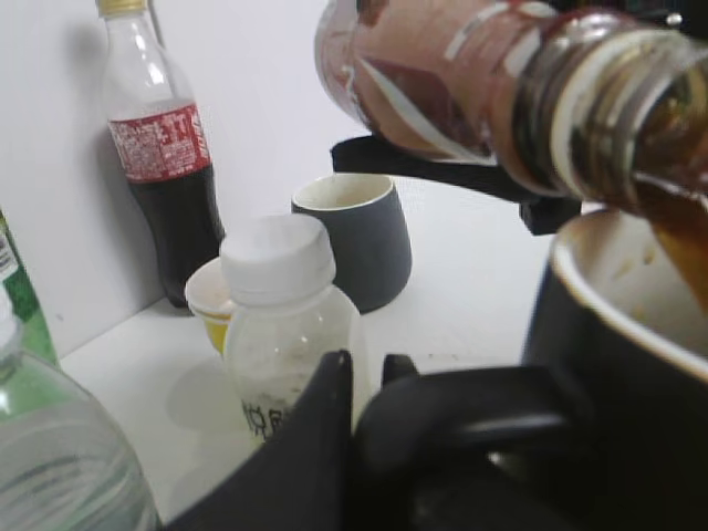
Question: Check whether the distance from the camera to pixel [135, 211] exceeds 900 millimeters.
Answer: No

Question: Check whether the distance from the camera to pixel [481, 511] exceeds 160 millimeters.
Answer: No

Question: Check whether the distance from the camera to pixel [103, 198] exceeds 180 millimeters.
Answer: Yes

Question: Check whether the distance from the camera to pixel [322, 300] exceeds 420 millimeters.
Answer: No

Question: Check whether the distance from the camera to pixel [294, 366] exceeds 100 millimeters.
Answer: Yes

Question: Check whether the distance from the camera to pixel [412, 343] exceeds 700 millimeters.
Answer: No

